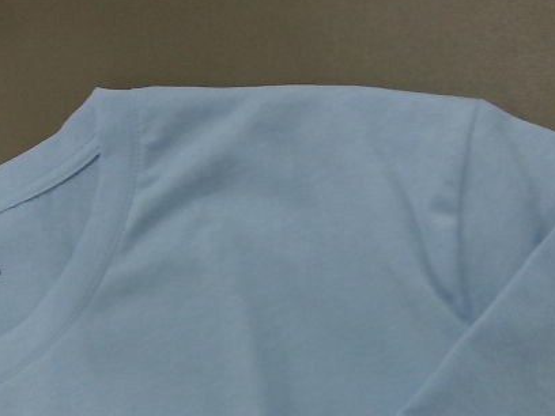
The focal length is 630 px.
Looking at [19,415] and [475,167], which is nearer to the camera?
[475,167]

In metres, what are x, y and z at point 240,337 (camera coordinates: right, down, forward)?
(-0.014, 0.050, 0.240)

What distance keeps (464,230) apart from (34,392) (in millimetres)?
186

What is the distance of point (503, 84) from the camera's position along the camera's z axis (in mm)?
235

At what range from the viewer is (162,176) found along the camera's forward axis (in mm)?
271

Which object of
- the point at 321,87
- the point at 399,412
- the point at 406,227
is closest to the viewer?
the point at 399,412

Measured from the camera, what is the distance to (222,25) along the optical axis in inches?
11.15

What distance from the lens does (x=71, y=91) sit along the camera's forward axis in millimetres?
301

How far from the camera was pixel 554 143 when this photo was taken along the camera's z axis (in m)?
0.222

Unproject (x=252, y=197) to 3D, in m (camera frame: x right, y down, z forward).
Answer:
(-0.010, -0.004, 0.255)

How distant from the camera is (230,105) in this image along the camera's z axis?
270 millimetres

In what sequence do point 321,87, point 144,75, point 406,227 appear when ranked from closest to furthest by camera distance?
point 406,227, point 321,87, point 144,75

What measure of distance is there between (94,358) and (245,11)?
0.161 m

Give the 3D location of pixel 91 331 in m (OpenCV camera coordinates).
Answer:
(-0.077, 0.051, 0.262)

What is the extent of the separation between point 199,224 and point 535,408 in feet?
0.469

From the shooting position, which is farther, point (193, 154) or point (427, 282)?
point (193, 154)

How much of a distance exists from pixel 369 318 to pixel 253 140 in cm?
8.8

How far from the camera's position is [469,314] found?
0.215 meters

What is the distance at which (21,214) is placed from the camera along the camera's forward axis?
0.952 feet

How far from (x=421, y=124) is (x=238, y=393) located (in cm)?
12.3

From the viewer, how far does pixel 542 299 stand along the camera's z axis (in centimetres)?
20.6
